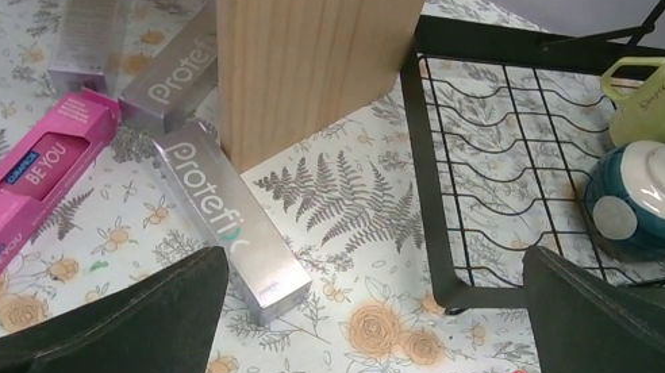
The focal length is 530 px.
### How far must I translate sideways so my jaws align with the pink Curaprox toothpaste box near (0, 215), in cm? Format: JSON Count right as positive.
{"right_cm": -26.4}

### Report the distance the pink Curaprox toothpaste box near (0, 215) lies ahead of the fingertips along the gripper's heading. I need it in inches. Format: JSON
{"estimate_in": 5.6}

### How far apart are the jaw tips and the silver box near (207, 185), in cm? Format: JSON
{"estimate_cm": 29.4}

